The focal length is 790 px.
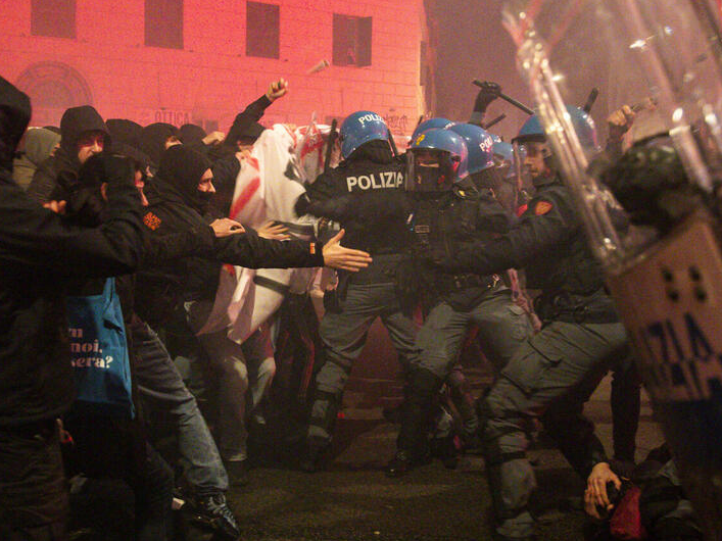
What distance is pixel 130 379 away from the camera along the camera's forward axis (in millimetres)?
3118

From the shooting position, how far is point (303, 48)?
24959 mm

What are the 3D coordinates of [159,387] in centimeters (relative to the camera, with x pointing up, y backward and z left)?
(-58, -390, 100)

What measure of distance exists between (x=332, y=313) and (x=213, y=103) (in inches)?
746

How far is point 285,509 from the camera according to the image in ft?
15.0

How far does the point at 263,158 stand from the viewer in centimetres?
585

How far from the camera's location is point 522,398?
12.4 feet

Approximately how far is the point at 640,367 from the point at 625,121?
51cm

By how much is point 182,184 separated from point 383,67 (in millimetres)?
22478

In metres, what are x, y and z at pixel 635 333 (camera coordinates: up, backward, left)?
(-0.11, -1.39, -0.48)

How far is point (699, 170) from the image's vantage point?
1.23m

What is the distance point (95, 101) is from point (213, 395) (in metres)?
18.1

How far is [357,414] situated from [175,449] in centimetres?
274

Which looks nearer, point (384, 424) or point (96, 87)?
point (384, 424)

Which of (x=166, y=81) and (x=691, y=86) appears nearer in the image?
(x=691, y=86)

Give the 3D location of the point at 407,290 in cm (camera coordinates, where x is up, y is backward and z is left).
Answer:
(-14, -564, -33)

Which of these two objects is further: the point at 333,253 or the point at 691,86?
the point at 333,253

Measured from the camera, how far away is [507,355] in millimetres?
5326

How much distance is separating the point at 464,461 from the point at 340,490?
1.07 metres

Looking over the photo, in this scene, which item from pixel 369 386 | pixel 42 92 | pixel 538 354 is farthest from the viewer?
pixel 42 92

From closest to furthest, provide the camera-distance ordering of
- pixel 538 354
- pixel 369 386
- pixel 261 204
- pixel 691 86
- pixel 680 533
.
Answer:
pixel 691 86 → pixel 680 533 → pixel 538 354 → pixel 261 204 → pixel 369 386

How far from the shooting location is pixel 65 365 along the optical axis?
256 centimetres

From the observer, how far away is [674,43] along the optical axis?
1.27 m
